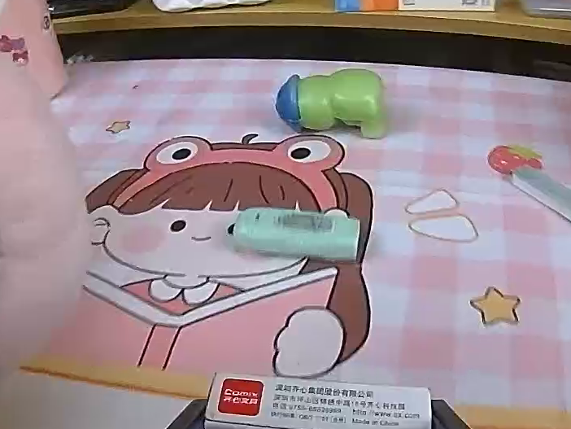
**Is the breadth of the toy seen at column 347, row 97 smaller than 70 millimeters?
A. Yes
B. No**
A

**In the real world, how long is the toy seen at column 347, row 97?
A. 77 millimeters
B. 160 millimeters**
A

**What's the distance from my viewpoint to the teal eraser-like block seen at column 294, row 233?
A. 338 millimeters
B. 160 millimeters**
A

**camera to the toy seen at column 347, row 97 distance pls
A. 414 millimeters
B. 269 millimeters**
A

